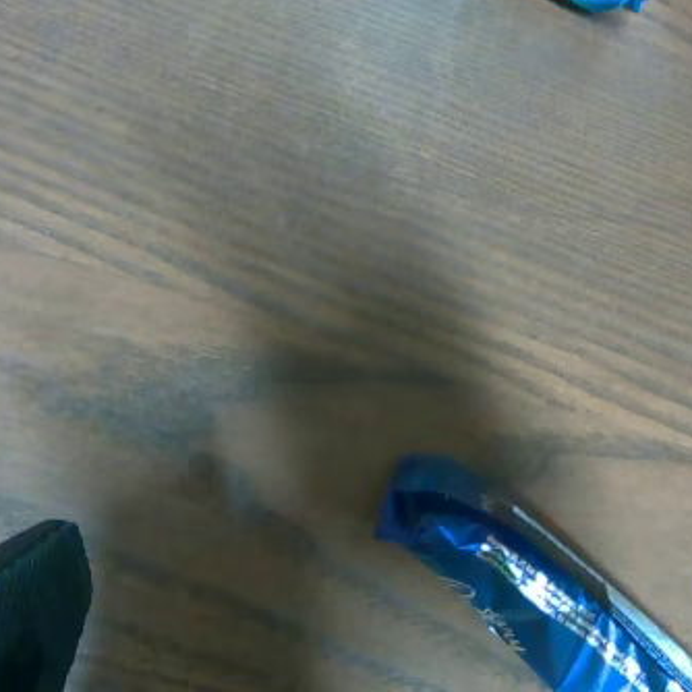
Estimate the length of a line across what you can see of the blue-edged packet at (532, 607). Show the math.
True size ≈ 3.2 cm
Opposite edges: (504, 641), (576, 558)
Apparent size = sqrt((576 - 504)^2 + (641 - 558)^2) = 110 px
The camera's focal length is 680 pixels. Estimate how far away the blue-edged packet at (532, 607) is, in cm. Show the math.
Distance = focal length * true size / apparent size = 680 * 3.2 / 110 = 19.8 cm
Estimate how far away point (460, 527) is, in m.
0.181
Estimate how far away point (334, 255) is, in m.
0.222
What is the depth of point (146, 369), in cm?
19.5
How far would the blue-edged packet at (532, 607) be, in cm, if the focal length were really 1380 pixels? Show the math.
Distance = focal length * true size / apparent size = 1380 * 3.2 / 110 = 40.1 cm
